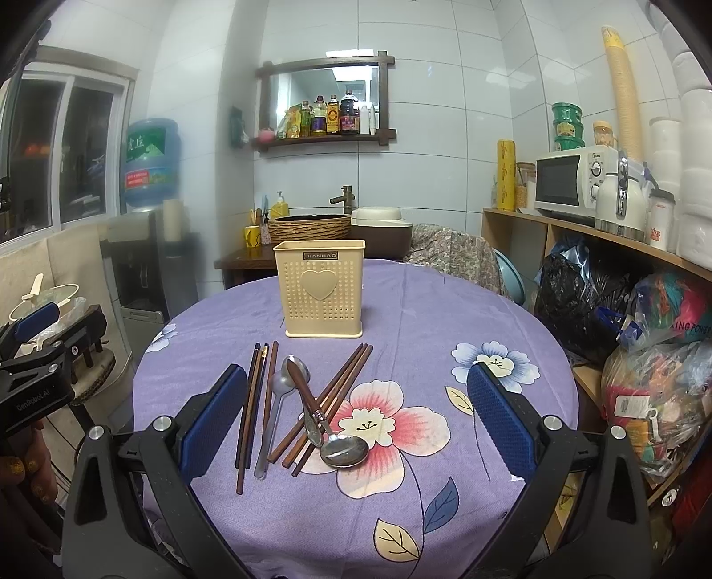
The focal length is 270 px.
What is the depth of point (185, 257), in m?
0.990
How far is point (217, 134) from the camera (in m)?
0.959
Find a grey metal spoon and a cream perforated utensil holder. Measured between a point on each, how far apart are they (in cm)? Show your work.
Grey metal spoon: at (278, 397), depth: about 30.9 cm
Cream perforated utensil holder: at (318, 288), depth: about 42.7 cm
Offset in the image plane: about 13.8 cm
Depth offset = 42.7 - 30.9 = 11.8 cm
Distance = sqrt(offset in the image plane^2 + depth offset^2) = sqrt(13.8^2 + 11.8^2) = 18.2 cm
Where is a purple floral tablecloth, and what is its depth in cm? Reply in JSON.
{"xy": [427, 312], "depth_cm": 54.6}
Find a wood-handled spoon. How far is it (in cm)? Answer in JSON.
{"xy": [312, 405], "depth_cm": 28.4}
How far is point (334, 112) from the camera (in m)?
1.176
